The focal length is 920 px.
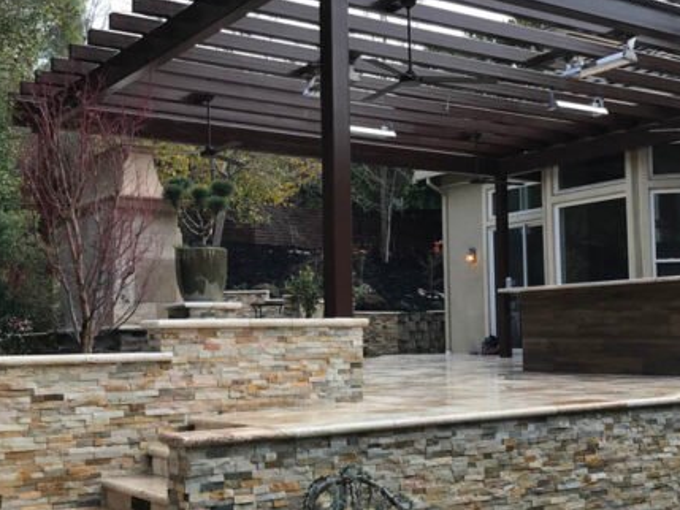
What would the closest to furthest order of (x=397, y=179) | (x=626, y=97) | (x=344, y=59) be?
(x=344, y=59) < (x=626, y=97) < (x=397, y=179)

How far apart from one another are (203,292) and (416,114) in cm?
463

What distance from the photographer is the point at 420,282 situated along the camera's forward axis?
78.5 ft

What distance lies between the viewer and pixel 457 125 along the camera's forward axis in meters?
11.2

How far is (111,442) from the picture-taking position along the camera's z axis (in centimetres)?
502

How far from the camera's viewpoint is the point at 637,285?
28.0 feet

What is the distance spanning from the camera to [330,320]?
587cm

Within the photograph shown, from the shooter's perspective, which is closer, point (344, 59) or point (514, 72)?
point (344, 59)

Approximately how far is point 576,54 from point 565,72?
23cm

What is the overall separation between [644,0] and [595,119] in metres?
4.13

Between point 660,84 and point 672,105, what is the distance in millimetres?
931

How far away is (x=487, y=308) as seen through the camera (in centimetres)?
1456

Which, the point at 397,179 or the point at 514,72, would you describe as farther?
the point at 397,179

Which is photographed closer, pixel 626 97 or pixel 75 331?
pixel 75 331

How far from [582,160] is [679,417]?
7.24m

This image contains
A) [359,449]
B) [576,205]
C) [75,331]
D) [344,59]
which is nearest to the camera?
[359,449]

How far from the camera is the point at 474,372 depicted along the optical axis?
32.4ft

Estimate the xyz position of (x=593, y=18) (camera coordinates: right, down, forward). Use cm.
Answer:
(197, -184, 713)

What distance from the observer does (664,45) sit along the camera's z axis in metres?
7.86

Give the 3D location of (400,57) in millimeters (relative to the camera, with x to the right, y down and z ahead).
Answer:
(551, -1788, 8377)

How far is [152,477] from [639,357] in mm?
5317

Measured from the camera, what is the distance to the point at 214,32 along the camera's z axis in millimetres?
7134

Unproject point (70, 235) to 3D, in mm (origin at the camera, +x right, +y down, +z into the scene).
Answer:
(-2270, -164, 7855)
